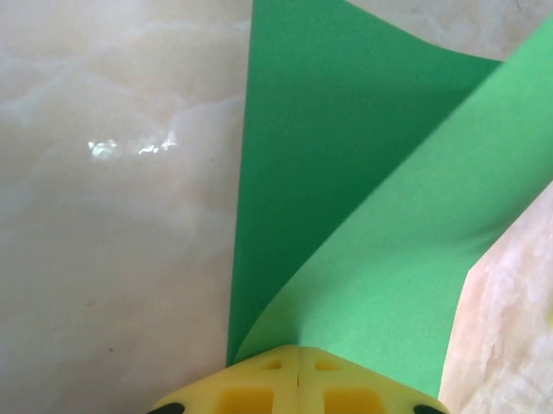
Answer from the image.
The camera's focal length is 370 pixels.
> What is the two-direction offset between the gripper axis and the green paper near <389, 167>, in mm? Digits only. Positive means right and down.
(+25, -43)
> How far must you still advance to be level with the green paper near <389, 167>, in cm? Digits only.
3.0
